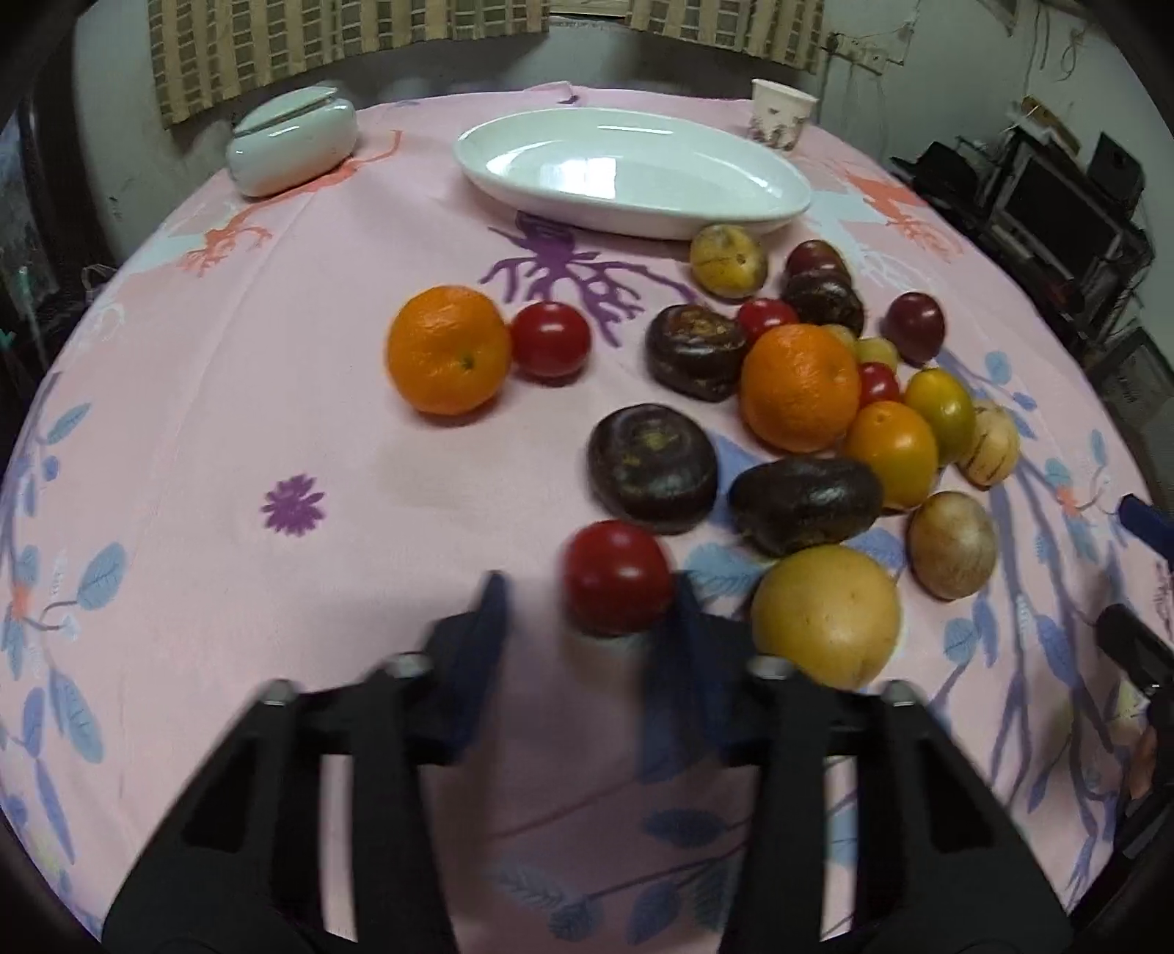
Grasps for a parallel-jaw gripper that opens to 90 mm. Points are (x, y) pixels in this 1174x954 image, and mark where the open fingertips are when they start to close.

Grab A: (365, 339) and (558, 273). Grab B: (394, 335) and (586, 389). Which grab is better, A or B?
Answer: B

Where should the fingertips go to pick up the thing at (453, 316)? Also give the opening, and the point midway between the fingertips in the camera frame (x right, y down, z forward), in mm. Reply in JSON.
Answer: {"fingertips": [[376, 390], [594, 318]], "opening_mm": 88, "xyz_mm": [-36, -43, 161]}

